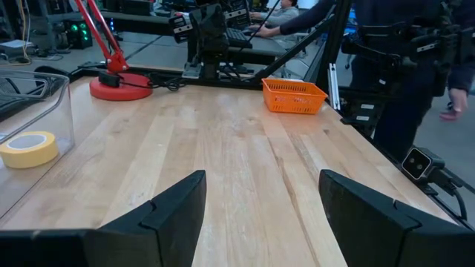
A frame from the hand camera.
Q: the yellow tape roll at (28, 150) less than 6 inches from the end effector fingertips
Write 1 for yes and 0 for no.
A: 0
